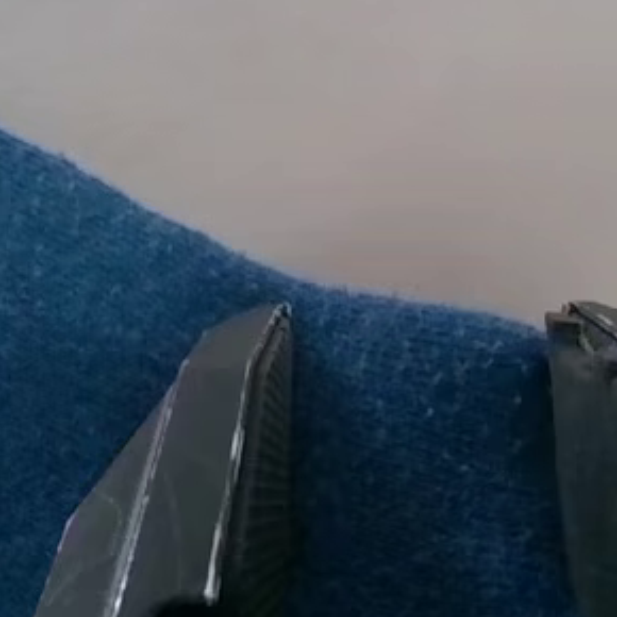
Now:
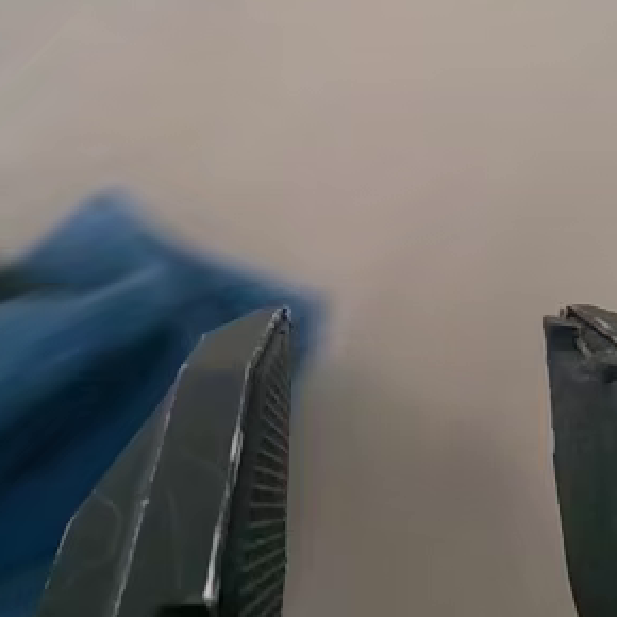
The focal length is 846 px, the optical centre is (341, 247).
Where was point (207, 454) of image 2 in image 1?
on the gripper
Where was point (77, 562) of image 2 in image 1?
on the gripper
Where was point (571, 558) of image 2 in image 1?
on the gripper
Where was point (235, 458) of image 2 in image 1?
on the gripper
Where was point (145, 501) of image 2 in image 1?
on the gripper
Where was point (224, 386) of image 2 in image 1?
on the gripper
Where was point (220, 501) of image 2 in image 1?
on the gripper
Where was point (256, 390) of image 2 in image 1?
on the gripper
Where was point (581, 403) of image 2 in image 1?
on the gripper
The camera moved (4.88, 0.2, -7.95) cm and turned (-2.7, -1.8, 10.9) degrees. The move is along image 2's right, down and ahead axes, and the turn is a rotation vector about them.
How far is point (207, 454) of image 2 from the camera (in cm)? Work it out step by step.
Same point in image 1: it moves with the camera, so can't triangulate
Depth: about 6.8 cm
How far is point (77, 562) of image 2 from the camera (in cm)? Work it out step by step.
Same point in image 1: it moves with the camera, so can't triangulate
Depth: about 6.3 cm
